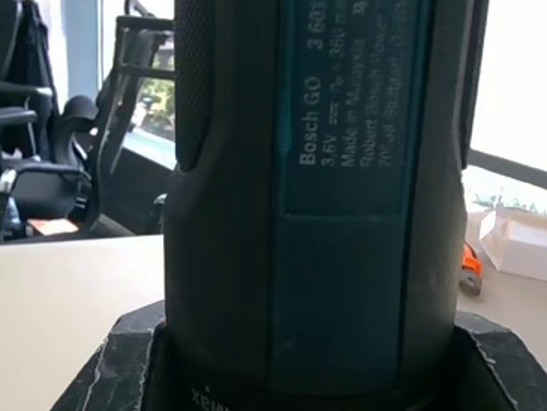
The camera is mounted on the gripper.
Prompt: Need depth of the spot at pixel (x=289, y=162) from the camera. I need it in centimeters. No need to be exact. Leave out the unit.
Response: 6

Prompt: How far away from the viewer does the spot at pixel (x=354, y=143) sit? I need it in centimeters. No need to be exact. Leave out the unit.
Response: 6

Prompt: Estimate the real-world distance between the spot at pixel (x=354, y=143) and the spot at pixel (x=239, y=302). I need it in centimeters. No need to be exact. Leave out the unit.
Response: 2

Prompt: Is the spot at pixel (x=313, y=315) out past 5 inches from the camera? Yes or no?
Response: No

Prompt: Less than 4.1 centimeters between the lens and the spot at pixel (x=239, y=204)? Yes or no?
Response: No

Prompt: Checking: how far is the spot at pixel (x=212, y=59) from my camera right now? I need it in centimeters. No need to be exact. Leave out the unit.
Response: 6

